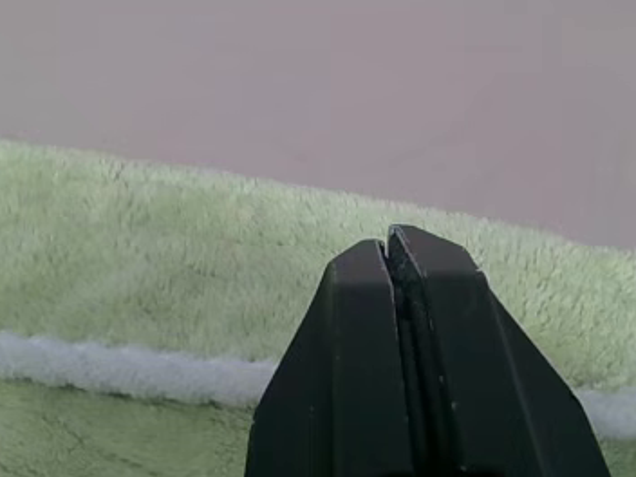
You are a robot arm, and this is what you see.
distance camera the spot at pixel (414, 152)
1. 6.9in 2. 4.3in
1
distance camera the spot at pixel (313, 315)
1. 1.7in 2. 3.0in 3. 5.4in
2
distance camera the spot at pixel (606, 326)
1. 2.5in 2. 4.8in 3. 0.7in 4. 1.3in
2
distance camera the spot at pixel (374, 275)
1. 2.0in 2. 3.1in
2
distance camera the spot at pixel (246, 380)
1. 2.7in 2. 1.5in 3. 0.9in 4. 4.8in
4
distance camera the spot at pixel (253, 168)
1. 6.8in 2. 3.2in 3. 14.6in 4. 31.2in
1
